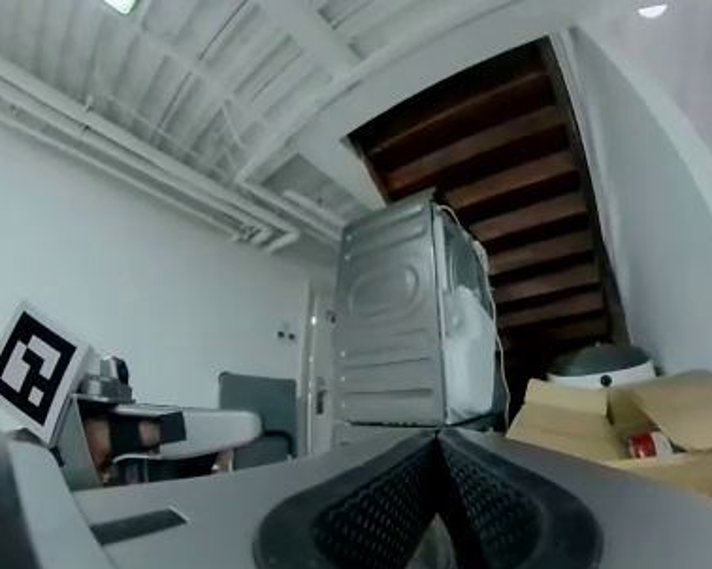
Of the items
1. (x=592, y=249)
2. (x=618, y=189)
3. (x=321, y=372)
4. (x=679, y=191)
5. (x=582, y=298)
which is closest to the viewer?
(x=679, y=191)

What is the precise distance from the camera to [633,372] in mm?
764

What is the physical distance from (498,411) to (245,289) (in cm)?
208.0

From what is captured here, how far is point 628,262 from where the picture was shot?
115.9cm

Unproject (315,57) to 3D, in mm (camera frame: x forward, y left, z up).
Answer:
(1212, 261, 1074)

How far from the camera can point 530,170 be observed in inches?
53.17

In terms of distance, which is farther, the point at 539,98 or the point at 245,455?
the point at 245,455

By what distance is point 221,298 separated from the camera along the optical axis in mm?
2214

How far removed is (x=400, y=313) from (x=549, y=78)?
4.516 feet

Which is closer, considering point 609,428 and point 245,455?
point 609,428

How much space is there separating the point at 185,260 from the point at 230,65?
131.9 cm

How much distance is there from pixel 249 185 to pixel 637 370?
2.364 meters

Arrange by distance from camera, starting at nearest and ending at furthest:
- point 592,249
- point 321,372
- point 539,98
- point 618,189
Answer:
point 618,189 → point 539,98 → point 592,249 → point 321,372

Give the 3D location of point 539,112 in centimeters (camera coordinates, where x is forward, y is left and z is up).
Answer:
(117.8, -92.3, 96.3)

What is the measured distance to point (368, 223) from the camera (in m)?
1.177

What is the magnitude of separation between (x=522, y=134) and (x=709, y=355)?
1339 mm

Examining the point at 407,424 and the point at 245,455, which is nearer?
the point at 407,424

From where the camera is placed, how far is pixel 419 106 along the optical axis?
149.8 cm

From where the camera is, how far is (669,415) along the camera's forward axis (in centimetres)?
28.7

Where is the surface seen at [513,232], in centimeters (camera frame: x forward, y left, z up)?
(156.6, -95.8, 33.5)

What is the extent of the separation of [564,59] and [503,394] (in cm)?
174.7

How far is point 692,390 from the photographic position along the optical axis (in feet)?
1.066

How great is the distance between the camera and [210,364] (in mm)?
2011
